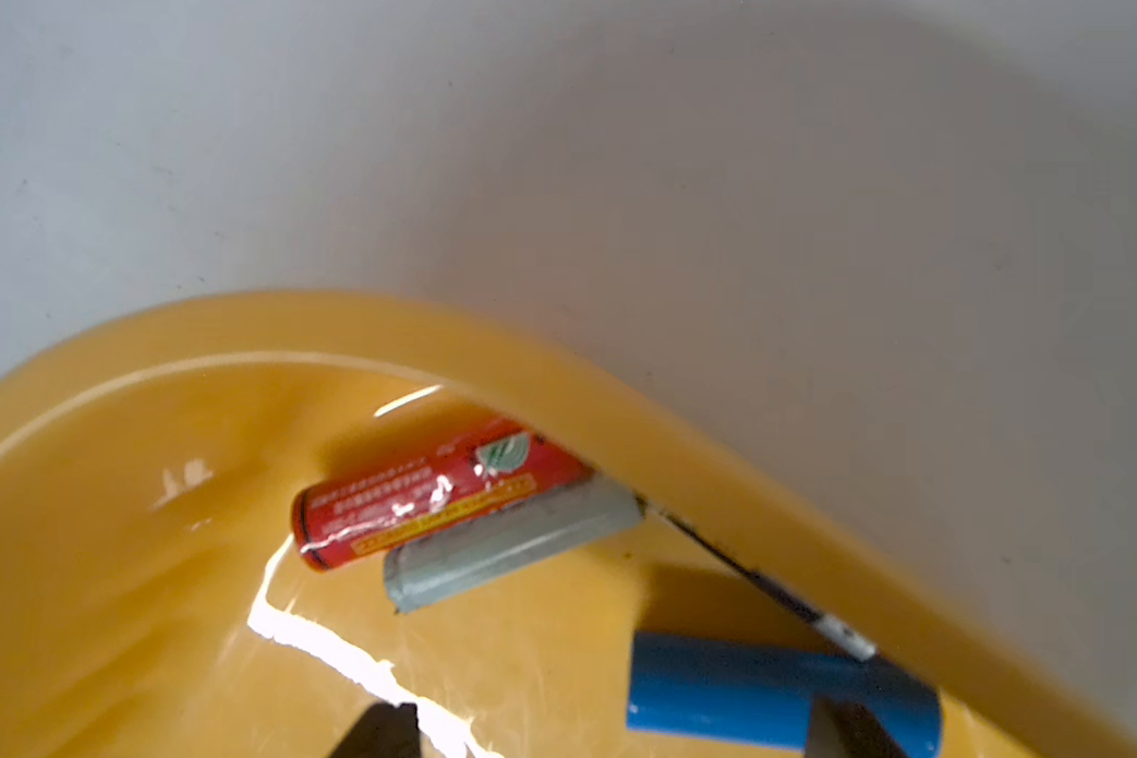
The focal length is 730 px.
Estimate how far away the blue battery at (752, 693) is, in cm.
11.6
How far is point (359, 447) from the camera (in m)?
0.123
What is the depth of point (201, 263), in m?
0.124
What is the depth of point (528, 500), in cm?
11.8
